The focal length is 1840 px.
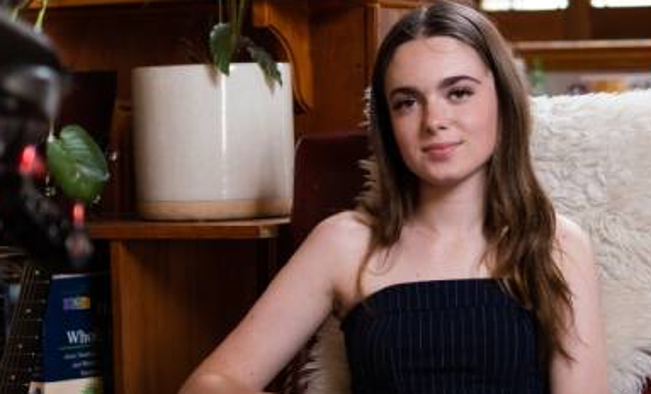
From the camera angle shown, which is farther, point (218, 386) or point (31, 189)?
point (218, 386)

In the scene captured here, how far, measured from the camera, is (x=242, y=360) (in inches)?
88.4

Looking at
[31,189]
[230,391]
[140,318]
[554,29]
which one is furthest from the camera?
[554,29]

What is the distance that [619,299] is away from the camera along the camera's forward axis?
235 centimetres

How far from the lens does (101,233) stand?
8.46 feet

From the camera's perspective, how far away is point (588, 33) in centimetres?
549

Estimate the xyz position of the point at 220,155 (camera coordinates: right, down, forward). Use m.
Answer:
(-0.15, -0.06, 2.54)

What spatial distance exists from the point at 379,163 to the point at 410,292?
177 millimetres

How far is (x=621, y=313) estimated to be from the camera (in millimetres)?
2339

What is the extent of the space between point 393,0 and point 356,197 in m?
0.44

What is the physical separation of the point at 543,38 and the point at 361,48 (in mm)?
2929

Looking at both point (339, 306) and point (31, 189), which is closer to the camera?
point (31, 189)

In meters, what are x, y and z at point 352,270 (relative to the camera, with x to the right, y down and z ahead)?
(0.03, 0.09, 2.29)

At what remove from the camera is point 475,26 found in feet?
7.45

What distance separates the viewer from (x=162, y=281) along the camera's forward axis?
8.72 ft

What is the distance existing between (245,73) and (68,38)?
45 centimetres

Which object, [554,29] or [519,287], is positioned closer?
[519,287]

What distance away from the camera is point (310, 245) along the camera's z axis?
7.56ft

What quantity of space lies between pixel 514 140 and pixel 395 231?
0.19m

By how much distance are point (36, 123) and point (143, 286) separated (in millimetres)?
1519

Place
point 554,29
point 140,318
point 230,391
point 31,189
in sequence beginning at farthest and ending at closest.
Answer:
point 554,29 > point 140,318 > point 230,391 > point 31,189

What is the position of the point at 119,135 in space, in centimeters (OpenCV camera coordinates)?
(-32, -10, 283)

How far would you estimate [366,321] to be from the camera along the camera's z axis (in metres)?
2.24
